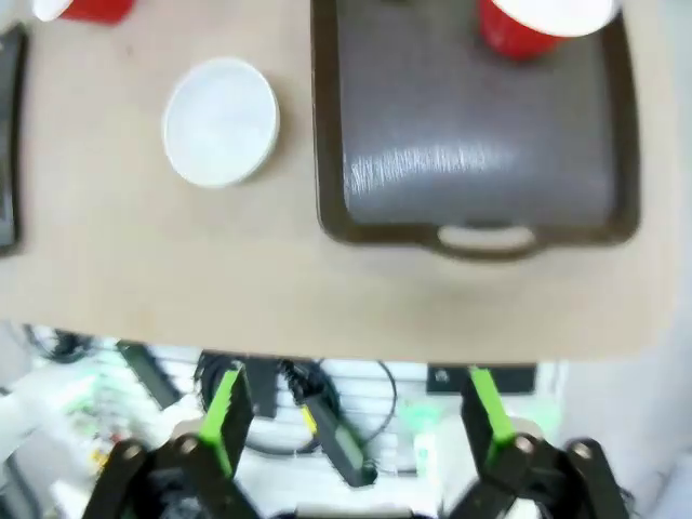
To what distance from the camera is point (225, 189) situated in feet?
1.209

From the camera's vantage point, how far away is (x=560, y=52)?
27.7cm

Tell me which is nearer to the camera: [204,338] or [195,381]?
[204,338]

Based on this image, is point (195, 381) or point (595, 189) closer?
point (595, 189)

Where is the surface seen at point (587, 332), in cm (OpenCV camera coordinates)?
(23.1, 6.3, 33.2)

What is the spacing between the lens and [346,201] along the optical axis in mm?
347

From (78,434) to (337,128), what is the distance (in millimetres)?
770

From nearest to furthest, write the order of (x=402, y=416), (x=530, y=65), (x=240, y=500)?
1. (x=240, y=500)
2. (x=530, y=65)
3. (x=402, y=416)

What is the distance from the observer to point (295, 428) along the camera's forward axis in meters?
0.587

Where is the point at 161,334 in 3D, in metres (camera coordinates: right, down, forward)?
(-0.225, 0.079, 0.424)

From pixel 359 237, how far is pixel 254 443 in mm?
460

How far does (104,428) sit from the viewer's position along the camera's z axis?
662 mm

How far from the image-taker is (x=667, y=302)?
30.8cm

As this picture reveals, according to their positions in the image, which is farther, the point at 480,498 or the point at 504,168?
the point at 504,168

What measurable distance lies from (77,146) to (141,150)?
11.7cm

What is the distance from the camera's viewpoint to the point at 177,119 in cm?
32.4

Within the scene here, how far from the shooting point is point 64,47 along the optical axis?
14.46 inches

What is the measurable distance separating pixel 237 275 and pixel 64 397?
0.553 metres

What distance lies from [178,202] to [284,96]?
156mm

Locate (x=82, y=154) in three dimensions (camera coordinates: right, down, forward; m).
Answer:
(-0.334, -0.142, 0.393)

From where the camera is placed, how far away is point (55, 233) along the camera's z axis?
428mm

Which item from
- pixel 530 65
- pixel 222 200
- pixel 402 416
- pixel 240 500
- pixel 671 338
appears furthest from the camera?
pixel 671 338

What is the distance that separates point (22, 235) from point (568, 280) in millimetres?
714
